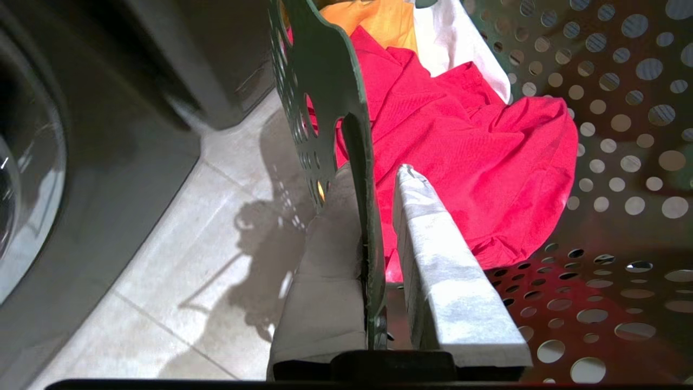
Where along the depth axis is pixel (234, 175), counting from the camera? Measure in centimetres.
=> Roughly 61.8 cm.
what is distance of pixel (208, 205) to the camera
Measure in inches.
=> Roughly 23.9 in.
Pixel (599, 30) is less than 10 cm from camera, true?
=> No.
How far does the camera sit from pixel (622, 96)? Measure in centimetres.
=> Roughly 27.9 cm.
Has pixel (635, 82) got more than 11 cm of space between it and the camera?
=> Yes.
